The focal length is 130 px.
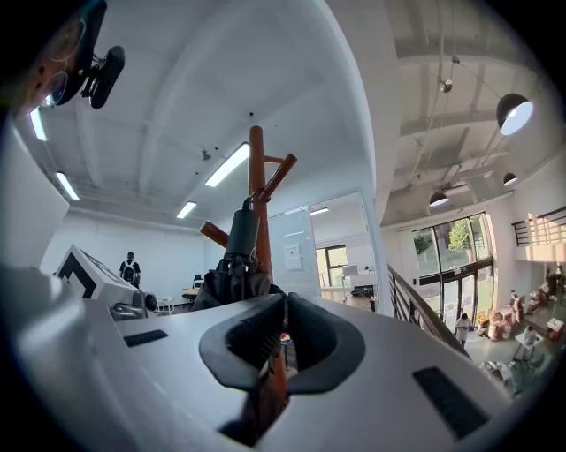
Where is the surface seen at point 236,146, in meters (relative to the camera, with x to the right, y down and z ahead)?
(-1.081, -1.753, 2.562)

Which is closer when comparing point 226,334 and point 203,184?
point 226,334

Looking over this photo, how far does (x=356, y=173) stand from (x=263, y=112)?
1.97 meters

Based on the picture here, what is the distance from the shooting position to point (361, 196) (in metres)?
2.03

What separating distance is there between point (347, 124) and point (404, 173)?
8.236 feet

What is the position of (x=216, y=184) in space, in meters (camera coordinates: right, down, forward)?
(-1.365, -0.829, 2.375)

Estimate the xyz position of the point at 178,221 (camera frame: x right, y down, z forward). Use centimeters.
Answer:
(-411.8, -20.3, 429.7)

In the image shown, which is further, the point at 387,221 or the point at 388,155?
the point at 387,221

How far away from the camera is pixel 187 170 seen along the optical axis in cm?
295.6

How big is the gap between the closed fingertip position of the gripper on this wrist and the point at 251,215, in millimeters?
85

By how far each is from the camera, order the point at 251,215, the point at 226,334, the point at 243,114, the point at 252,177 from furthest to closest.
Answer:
the point at 243,114
the point at 252,177
the point at 251,215
the point at 226,334

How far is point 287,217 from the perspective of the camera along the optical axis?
9.277 ft

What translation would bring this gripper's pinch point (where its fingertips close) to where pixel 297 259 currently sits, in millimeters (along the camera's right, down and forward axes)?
(224, 594, 2417)

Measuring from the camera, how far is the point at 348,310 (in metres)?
0.07

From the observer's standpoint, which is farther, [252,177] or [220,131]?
[220,131]

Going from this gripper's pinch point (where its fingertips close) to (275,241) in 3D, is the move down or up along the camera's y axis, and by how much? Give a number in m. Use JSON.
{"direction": "down", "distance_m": 0.278}

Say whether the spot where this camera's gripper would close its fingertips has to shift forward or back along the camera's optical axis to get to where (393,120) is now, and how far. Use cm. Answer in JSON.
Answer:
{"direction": "forward", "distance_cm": 48.8}

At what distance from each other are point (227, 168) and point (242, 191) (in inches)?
71.01

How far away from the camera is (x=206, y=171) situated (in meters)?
3.14

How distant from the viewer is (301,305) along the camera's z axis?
88 millimetres

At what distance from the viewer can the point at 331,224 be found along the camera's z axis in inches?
175.53

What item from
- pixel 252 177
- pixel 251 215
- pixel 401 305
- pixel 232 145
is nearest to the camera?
pixel 251 215

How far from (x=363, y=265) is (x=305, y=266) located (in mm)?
2428

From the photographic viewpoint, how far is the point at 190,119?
171.7 centimetres

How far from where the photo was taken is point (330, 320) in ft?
0.21

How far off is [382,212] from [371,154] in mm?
1908

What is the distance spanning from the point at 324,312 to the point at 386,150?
1337 mm
